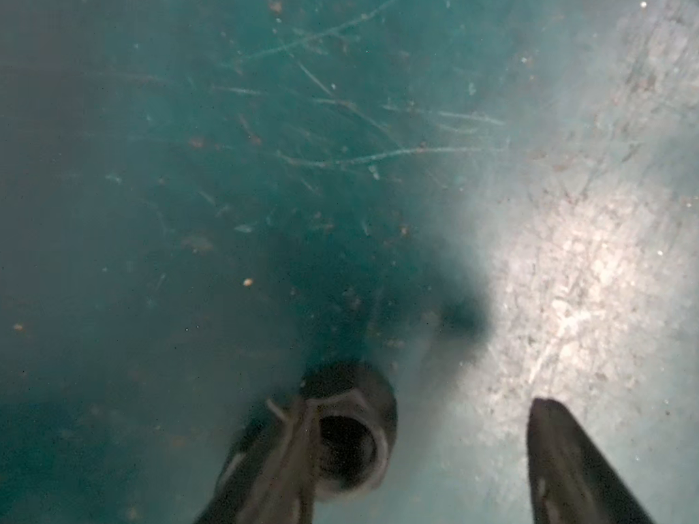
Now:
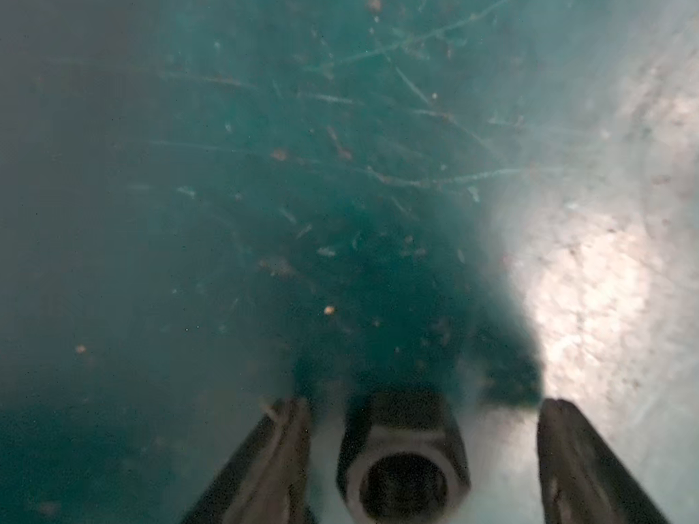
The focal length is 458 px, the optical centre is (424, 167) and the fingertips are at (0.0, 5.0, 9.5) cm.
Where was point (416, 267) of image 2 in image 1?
[326, 240]
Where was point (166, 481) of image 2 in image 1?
[103, 449]
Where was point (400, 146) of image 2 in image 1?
[306, 131]
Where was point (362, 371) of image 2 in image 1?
[280, 337]
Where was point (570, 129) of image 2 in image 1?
[456, 113]
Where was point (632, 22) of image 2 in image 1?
[504, 18]
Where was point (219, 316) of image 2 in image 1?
[147, 291]
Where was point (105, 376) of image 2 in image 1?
[42, 352]
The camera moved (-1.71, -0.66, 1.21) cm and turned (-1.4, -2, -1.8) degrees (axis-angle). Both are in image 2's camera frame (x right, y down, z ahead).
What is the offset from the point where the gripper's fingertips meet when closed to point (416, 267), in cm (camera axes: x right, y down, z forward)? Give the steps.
Match in image 1: (326, 240)
Lens distortion: small
Corrected for the turn = (326, 240) rotated by (1.4, 2, 1.8) degrees = (341, 225)
Disparity in x = 341 - 416 = -75 px
Pixels from centre = 341 - 424 = -83 px
Depth = (focal length · move right - pixels from centre · move ahead) / disparity = (458 · (-1.71) - (-83) · 1.21) / (-75) = (-783.18 - (-100.43)) / (-75) = -682.75 / (-75) = 9.1 cm
Right of the camera = (x - centre x) · depth / focal length = (416 - 424) · 9.1 / 458 = -0.2 cm
Down from the camera = (y - centre y) · depth / focal length = (267 - 167) · 9.1 / 458 = 2.0 cm
From the fingertips = (right, down, depth) - fingertips = (-0.2, 2.0, 9.1) - (0.0, 5.0, 9.5) = (-0.2, -3.0, -0.4) cm
Would the fingertips close on that exact spot? no
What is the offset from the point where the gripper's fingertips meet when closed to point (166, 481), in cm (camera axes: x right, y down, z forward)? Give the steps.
Match in image 1: (103, 449)
Lens distortion: small
Corrected for the turn = (103, 449) rotated by (1.4, 2, 1.8) degrees = (122, 418)
Disparity in y = 418 - 481 = -63 px
Pixels from centre = 418 - 167 = 251 px
Depth = (focal length · move down - pixels from centre · move ahead) / disparity = (458 · (-0.66) - 251 · 1.21) / (-63) = (-302.28 - 303.71) / (-63) = -605.99 / (-63) = 9.6 cm
Right of the camera ≈ -5.4 cm
Down from the camera ≈ 6.2 cm
From the fingertips = (right, down, depth) - fingertips = (-5.4, 6.2, 9.6) - (0.0, 5.0, 9.5) = (-5.4, 1.2, 0.1) cm
Would the fingertips close on that exact spot? no
